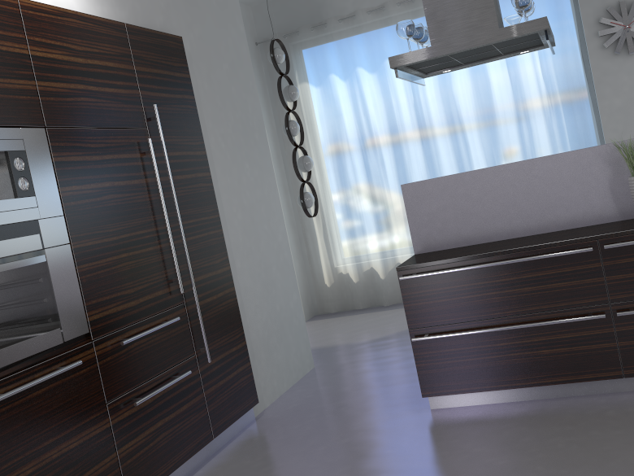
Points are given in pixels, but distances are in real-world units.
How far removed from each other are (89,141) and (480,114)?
450cm

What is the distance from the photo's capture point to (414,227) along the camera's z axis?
4.50 metres

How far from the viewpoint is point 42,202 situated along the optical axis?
3237 millimetres

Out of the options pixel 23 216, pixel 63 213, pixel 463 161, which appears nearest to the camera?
pixel 23 216

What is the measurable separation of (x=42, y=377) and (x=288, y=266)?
2.80m

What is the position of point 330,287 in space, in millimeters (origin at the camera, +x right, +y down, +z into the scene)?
(149, 541, 7906)

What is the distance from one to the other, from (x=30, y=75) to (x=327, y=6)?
486 cm

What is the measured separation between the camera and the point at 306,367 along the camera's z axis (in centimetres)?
563

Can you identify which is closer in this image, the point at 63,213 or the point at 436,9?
the point at 63,213

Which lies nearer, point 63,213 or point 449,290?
point 63,213

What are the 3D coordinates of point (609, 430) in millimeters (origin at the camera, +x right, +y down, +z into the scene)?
(1366, 901, 3344)

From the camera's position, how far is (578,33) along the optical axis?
22.0ft

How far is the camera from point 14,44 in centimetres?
323

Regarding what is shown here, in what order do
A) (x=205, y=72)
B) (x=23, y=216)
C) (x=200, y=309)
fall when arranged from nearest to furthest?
(x=23, y=216), (x=200, y=309), (x=205, y=72)

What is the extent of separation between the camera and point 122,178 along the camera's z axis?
379 centimetres

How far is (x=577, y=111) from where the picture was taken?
6.77m

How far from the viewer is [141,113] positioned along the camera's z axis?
404 cm

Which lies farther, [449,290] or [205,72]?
[205,72]

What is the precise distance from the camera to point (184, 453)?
154 inches

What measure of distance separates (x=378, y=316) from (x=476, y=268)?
138 inches

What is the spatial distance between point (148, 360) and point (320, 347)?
2.88 metres

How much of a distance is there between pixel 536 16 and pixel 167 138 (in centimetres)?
423

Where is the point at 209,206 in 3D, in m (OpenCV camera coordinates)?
(-0.67, -0.20, 4.56)
